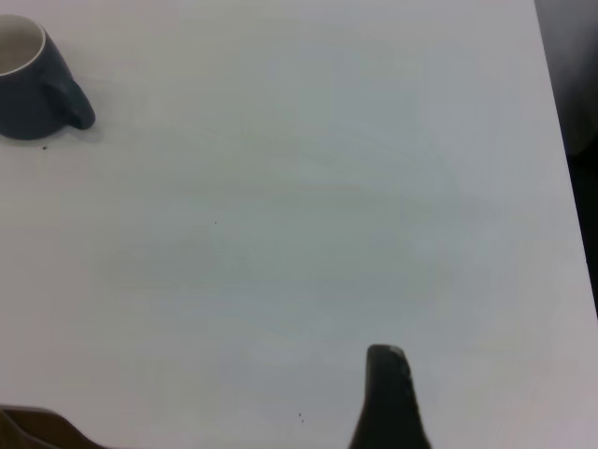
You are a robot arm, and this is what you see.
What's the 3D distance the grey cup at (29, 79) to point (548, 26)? about 75.2 cm
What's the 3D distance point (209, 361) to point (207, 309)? about 4.4 cm
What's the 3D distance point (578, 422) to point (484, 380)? about 7.6 cm
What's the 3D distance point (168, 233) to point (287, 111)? about 17.7 cm
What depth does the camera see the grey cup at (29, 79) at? about 49.5 cm
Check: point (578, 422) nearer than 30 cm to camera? no
